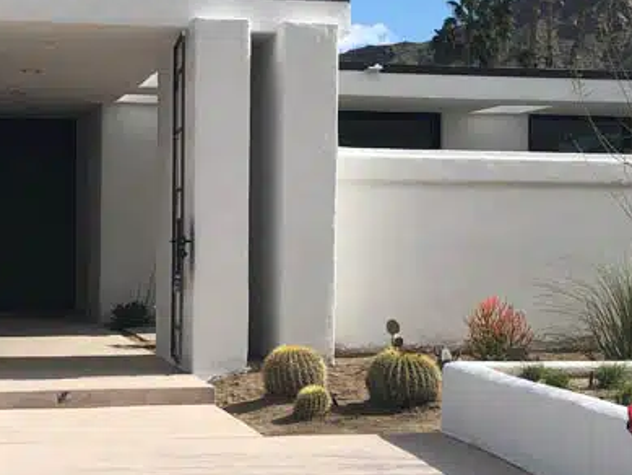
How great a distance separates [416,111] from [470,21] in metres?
25.3

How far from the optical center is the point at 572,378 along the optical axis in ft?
31.8

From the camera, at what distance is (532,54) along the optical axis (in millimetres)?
43411

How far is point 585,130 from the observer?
70.5 ft

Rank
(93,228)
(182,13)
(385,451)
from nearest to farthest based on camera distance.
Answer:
(385,451) → (182,13) → (93,228)

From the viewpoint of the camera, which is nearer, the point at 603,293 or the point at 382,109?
the point at 603,293

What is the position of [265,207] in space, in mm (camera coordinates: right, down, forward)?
(-510, -304, 12933)

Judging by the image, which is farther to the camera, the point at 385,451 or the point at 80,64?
the point at 80,64

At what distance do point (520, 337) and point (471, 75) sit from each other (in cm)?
826

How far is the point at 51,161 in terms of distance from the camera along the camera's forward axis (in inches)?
809

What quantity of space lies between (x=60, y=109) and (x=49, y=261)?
2.89m

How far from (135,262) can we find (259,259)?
16.3ft

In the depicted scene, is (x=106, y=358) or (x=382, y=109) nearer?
(x=106, y=358)

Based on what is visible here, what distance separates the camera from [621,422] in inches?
269

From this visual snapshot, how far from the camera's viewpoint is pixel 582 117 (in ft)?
70.3

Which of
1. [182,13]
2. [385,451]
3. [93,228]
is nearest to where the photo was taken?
[385,451]

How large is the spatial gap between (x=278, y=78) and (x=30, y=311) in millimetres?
9266

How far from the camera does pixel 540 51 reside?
55.7m

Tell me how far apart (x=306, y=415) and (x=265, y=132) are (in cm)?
375

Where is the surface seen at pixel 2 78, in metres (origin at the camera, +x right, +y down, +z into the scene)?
(-3.87, -1.96, 15.68)

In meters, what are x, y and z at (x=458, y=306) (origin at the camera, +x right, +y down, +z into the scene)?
(1.51, 0.73, 13.61)

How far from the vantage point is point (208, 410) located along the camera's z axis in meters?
10.6

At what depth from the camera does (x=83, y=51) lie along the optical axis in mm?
13409
